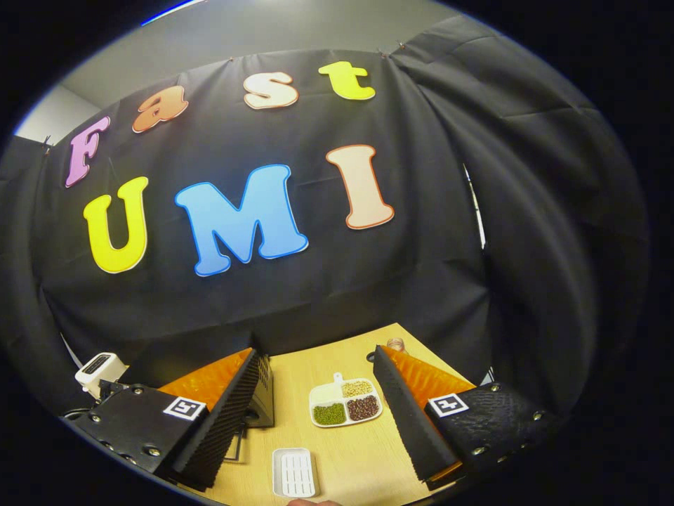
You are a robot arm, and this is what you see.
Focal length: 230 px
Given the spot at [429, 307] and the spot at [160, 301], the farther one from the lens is the spot at [429, 307].
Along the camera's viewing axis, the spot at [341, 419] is 34 centimetres out.
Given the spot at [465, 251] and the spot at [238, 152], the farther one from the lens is the spot at [465, 251].
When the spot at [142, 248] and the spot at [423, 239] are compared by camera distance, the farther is the spot at [423, 239].
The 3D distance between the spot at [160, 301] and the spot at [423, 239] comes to 87 centimetres.
